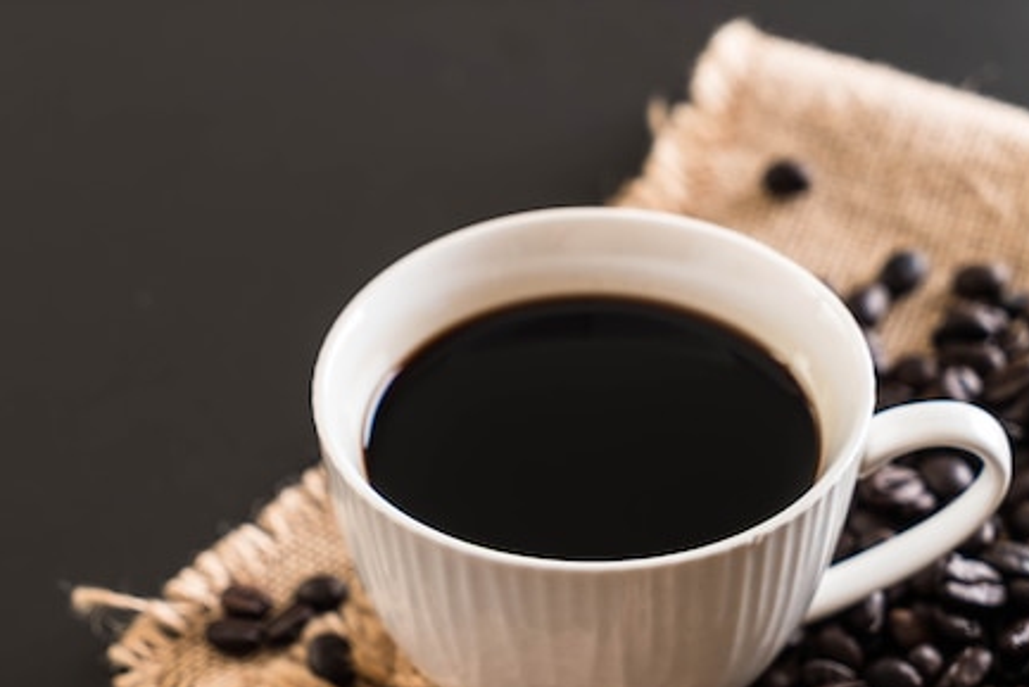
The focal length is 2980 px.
depth of the cup rim
(in inches) No need to be exact.
About 18 inches from the camera.
depth of the black coffee
(in inches) No need to be exact.
About 20 inches from the camera.
depth of the white coffee cup
(in inches) No need to be exact.
About 18 inches from the camera.
depth of the spot at (291, 360)
(in inches) No need to be exact.
About 24 inches from the camera.
depth of the spot at (383, 374)
(in inches) No need to be exact.
About 20 inches from the camera.
